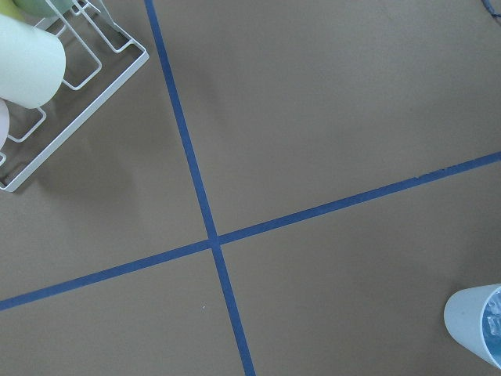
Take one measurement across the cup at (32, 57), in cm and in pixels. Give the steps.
Physical span ≈ 7.1 cm
Opposite edges: (32, 27), (32, 107)
Apparent span = 107 - 27 = 80 px
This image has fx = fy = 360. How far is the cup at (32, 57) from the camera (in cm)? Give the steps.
Depth = focal length * physical span / apparent span = 360 * 7.1 / 80 = 31.9 cm
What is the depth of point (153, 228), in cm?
40.0
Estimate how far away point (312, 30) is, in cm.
44.3
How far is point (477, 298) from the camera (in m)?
0.32
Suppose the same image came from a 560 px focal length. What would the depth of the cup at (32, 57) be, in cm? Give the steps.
Depth = focal length * physical span / apparent span = 560 * 7.1 / 80 = 49.7 cm
